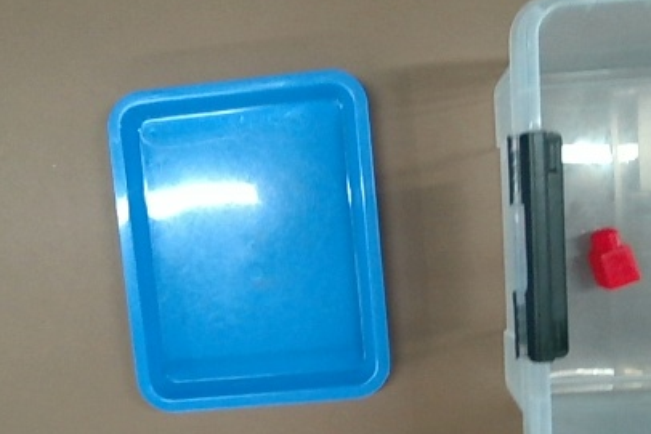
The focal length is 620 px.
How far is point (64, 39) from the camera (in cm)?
65.0
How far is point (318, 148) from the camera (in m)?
0.65
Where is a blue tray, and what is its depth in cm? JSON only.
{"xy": [249, 261], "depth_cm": 66.0}
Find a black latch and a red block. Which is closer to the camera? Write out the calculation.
Black latch: at (542, 245), depth: about 47.5 cm
Red block: at (614, 258), depth: about 59.8 cm
Compare the depths: 47.5 < 59.8
Closer: black latch
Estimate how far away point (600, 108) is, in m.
0.62
